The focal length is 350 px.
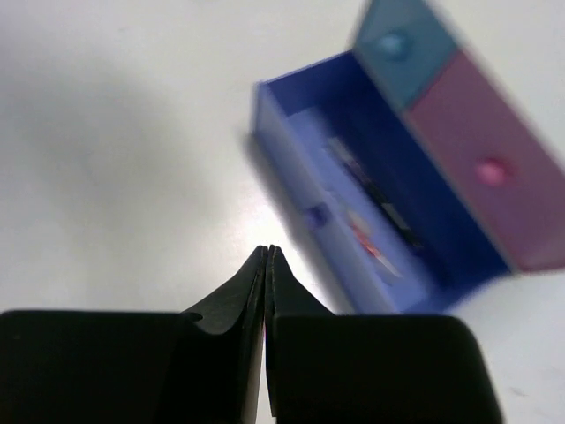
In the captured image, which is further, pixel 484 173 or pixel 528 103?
pixel 528 103

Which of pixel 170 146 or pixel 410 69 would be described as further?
pixel 170 146

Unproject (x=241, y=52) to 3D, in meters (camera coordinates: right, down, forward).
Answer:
(-0.044, -0.177, 0.369)

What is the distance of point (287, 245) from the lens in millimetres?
316

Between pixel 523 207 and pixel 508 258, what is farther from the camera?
pixel 508 258

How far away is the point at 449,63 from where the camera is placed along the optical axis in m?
0.220

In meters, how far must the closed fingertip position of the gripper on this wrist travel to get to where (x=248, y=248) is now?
0.163

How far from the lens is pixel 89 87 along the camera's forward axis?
0.331 meters

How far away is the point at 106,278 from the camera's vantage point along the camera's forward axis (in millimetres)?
285

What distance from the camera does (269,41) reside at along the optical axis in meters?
0.378

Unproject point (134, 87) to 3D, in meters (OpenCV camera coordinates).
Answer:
(-0.146, -0.128, 0.339)

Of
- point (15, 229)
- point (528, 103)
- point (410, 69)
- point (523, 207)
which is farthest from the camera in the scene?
point (528, 103)

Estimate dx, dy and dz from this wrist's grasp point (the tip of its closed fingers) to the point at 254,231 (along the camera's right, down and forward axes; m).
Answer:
(-0.019, -0.003, 0.165)

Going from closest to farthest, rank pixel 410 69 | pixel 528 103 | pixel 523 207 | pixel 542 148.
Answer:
1. pixel 542 148
2. pixel 523 207
3. pixel 410 69
4. pixel 528 103

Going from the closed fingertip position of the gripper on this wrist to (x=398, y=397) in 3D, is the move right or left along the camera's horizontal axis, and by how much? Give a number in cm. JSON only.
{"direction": "right", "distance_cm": 1.6}

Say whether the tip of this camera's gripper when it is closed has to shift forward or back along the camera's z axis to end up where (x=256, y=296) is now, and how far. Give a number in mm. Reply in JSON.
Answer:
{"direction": "back", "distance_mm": 58}

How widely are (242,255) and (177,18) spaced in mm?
267

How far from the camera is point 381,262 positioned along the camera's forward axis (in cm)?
32.3

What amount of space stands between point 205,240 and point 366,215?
154mm

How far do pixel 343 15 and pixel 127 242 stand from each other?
35.0cm

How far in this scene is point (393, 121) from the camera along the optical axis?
365 mm

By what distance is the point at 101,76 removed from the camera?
337 mm

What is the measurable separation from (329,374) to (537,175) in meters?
0.232

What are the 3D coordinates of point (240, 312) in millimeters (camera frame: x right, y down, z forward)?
(-10, 22, 78)

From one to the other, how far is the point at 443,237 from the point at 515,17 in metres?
0.338

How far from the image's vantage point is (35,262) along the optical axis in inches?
11.04
